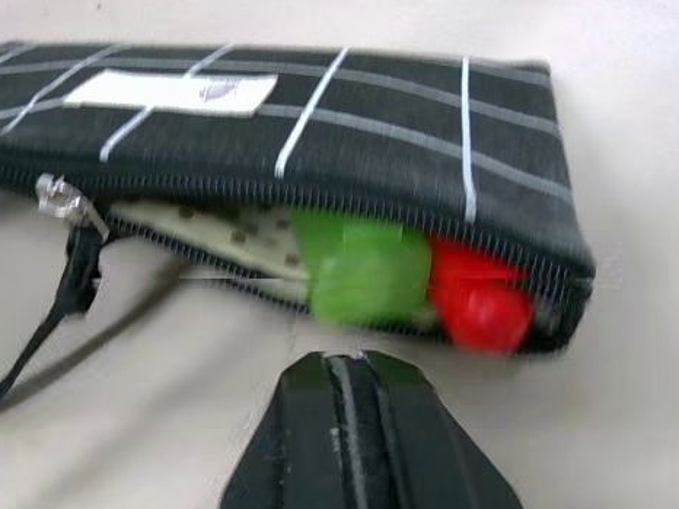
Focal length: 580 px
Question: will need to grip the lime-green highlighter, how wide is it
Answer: 2.6 cm.

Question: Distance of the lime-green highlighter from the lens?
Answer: 12.0 cm.

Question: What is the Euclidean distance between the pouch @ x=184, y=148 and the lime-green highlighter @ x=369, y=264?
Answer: 4.9 cm.

